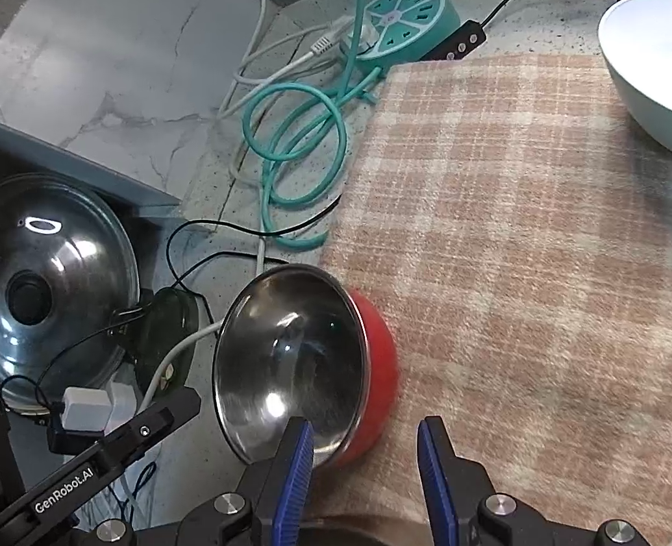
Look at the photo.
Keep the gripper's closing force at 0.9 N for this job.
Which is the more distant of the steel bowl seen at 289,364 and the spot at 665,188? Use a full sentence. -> In this photo, of the steel bowl seen at 289,364 and the spot at 665,188, the more distant one is the steel bowl seen at 289,364.
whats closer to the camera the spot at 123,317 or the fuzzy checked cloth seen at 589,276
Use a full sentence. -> Between the spot at 123,317 and the fuzzy checked cloth seen at 589,276, the one that comes first in depth is the fuzzy checked cloth seen at 589,276.
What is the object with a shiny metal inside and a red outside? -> It is a bowl.
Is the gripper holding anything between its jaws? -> No, the jaws are open with nothing gripped between them.
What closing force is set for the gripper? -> 0.9 N
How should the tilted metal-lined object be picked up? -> Grip it gently by the rim.
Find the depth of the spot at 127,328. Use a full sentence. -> The range from the camera to the spot at 127,328 is 0.444 m.
